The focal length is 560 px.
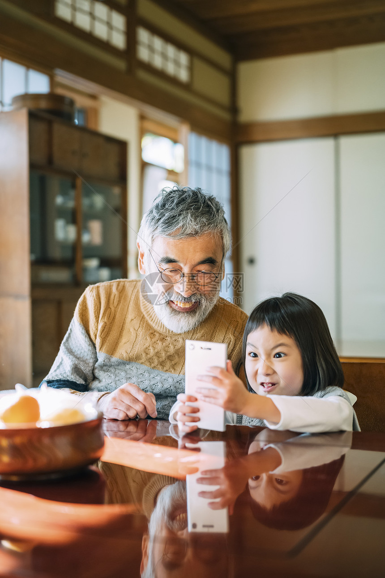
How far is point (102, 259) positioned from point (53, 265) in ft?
1.99

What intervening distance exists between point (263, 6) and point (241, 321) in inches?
171

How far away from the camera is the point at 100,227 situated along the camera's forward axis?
4.14m

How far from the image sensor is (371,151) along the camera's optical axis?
5.53m

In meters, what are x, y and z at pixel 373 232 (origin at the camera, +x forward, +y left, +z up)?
(5.57, -1.80, 0.57)

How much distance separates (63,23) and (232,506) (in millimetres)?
3631

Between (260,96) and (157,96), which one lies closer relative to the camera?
(157,96)

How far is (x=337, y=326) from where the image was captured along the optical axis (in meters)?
5.53

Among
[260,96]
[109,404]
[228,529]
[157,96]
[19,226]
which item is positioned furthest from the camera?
[260,96]

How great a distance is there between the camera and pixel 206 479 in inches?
29.0

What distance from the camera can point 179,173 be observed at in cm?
682

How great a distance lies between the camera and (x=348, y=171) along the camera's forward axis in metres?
5.62

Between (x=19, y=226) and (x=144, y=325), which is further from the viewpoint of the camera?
(x=19, y=226)

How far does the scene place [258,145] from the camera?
6047 mm

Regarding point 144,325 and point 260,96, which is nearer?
point 144,325

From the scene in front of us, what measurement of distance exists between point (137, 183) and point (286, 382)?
5.13 metres

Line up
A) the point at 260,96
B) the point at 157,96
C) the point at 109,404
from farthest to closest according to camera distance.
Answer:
the point at 260,96 → the point at 157,96 → the point at 109,404

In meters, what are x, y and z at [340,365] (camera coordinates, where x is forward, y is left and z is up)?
(1.25, -0.33, -0.17)

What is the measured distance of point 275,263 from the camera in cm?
600

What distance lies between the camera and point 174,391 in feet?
4.48

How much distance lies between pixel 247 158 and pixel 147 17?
203 cm

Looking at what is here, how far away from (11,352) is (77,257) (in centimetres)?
84

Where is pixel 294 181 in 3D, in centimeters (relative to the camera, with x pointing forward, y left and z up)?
(607, -111, 117)
